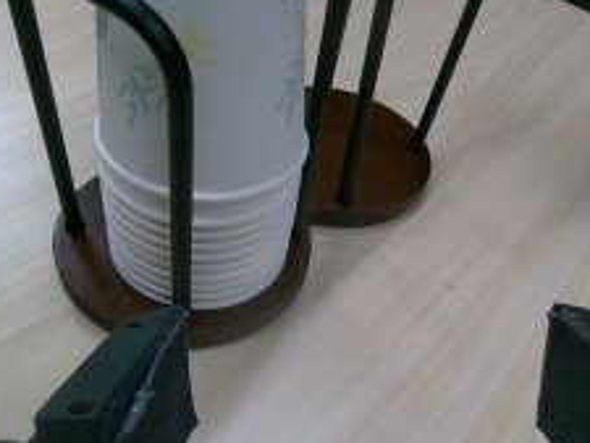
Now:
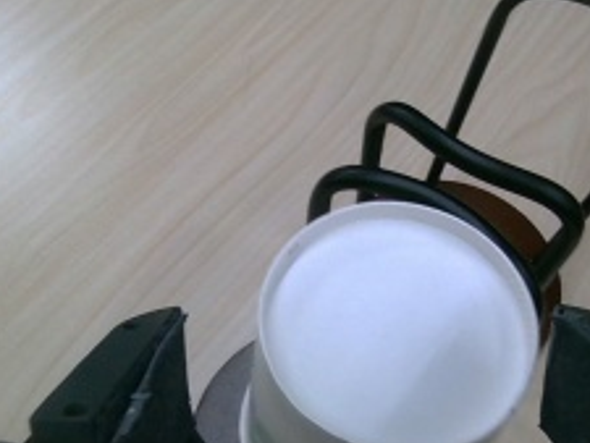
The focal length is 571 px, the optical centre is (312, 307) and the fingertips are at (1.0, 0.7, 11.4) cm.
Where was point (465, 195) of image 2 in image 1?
[351, 97]
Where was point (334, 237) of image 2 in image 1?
out of view
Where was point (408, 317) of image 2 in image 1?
out of view
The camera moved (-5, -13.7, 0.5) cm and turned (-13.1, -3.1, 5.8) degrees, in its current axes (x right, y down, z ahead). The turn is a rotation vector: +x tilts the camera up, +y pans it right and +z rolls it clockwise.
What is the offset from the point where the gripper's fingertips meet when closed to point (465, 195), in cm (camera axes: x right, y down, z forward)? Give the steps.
Match in image 1: (351, 97)
Lens distortion: small
With the camera's turn undone = (351, 97) rotated by (13.1, 3.1, -5.8) degrees = (358, -74)
Disparity in y = -74 - 195 = -269 px
Pixels from centre = -74 - 307 = -381 px
Depth = (focal length · move down - pixels from centre · move ahead) / disparity = (571 · (-13.7) - (-381) · 0.5) / (-269) = (-7822.7 - (-190.5)) / (-269) = -7632.2 / (-269) = 28.4 cm
Right of the camera = (x - centre x) · depth / focal length = (465 - 312) · 28.4 / 571 = 7.6 cm
Down from the camera = (y - centre y) · depth / focal length = (195 - 307) · 28.4 / 571 = -5.6 cm
From the fingertips = (right, down, depth) - fingertips = (7.6, -5.6, 28.4) - (1.0, 0.7, 11.4) = (6.6, -6.3, 17.0) cm
Would the fingertips close on that exact spot? no
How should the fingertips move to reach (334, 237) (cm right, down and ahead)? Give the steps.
Match in image 1: out of view, so can't triangulate
Depth ≈ 12.0 cm
Right of the camera = (x - centre x) · depth / focal length = (334 - 312) · 12.0 / 571 = 0.5 cm
Down from the camera = (y - centre y) · depth / focal length = (237 - 307) · 12.0 / 571 = -1.5 cm
From the fingertips = (right, down, depth) - fingertips = (0.5, -1.5, 12.0) - (1.0, 0.7, 11.4) = (-0.5, -2.2, 0.6) cm
Would the fingertips close on that exact spot? no
